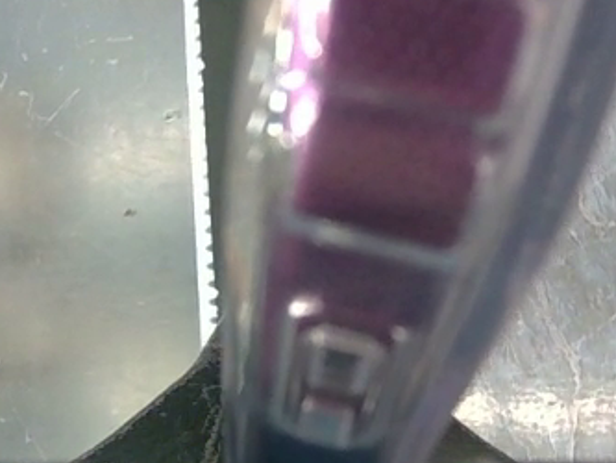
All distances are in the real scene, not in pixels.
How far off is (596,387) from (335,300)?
33.0 centimetres

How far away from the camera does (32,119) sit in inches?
22.99

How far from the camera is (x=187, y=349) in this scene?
0.494m

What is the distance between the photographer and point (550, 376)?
37.4 centimetres

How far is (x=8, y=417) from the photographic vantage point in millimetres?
591

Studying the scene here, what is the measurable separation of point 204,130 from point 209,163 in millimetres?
21

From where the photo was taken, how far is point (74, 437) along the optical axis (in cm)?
54.9

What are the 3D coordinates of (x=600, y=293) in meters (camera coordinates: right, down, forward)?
(0.133, 0.028, 0.361)

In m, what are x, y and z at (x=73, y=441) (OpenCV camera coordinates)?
(-0.162, 0.145, 0.551)

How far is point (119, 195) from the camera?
53.1 cm

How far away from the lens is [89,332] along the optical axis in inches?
21.42

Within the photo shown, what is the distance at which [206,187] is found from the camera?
490 mm

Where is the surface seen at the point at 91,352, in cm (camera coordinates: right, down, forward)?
(-14.7, 8.2, 54.2)

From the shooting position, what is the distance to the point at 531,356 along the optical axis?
0.379m

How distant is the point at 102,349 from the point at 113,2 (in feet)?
0.769
